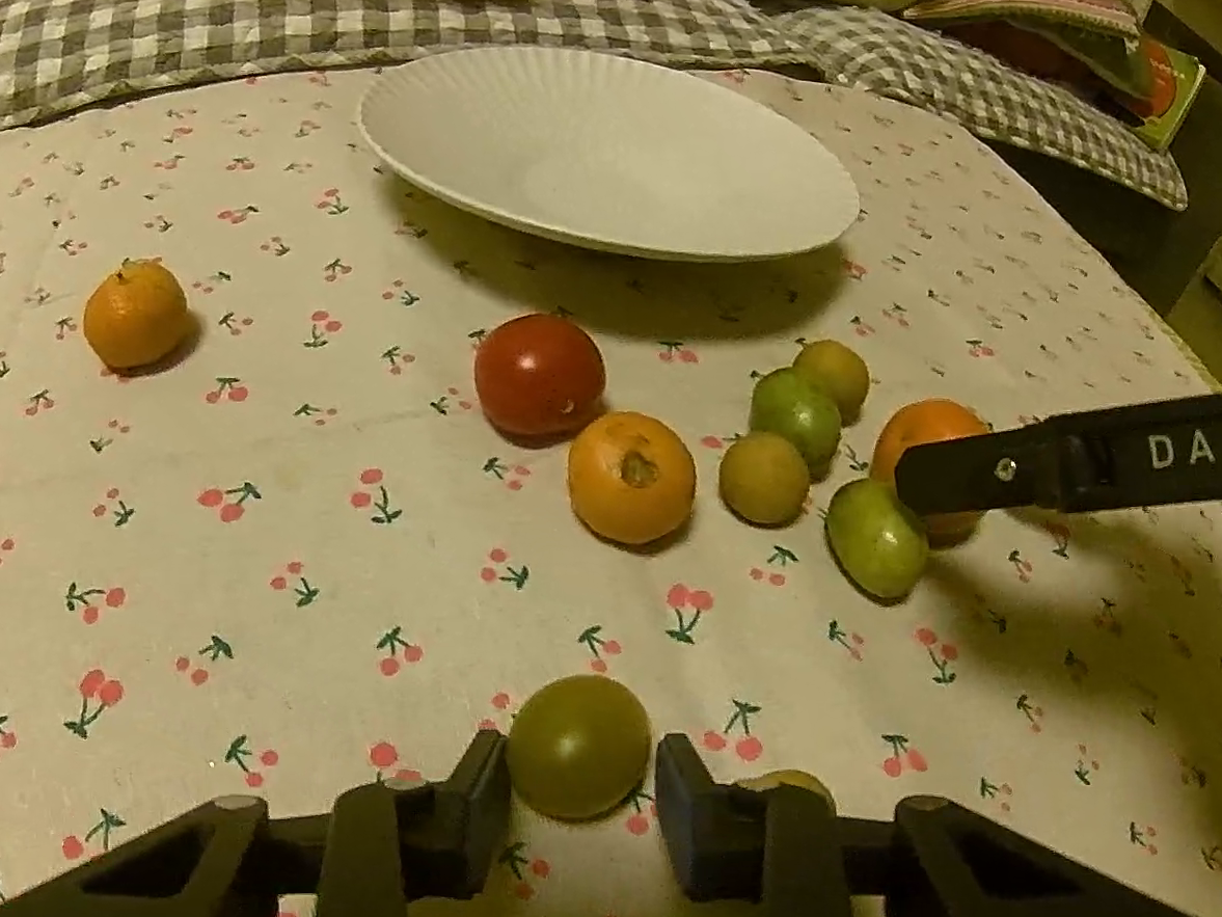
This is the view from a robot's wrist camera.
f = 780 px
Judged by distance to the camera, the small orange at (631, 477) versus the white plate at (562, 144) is closer.
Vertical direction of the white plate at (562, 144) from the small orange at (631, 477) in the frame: up
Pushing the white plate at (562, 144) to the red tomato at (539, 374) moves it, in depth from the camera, closer
